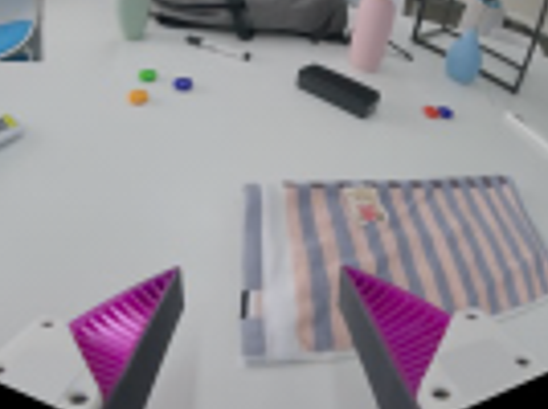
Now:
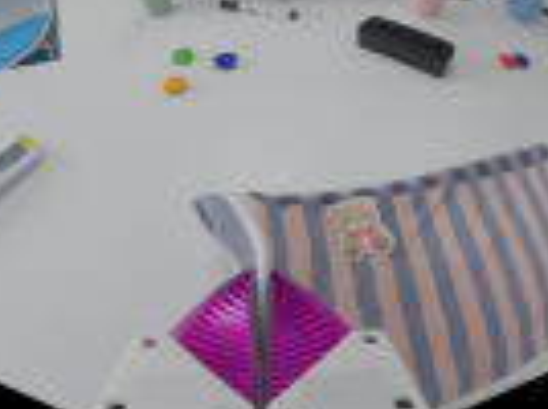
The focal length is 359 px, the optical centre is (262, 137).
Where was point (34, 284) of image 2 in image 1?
[0, 228]
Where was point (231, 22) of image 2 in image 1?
[193, 55]
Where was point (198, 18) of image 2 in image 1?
[165, 47]
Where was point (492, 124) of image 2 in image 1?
[402, 158]
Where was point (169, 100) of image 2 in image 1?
[132, 108]
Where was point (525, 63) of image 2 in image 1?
[449, 115]
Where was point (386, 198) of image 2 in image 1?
[294, 196]
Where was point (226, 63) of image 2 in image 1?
[184, 86]
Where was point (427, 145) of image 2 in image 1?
[338, 166]
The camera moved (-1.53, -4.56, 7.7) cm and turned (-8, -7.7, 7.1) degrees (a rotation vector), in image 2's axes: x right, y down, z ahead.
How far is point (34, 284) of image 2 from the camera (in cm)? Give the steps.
Same point in image 1: (0, 228)
Lens distortion: too large to triangulate
Depth ≈ 23.1 cm
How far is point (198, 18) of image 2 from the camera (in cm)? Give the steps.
Same point in image 1: (165, 47)
Lens distortion: too large to triangulate
Depth ≈ 58.3 cm
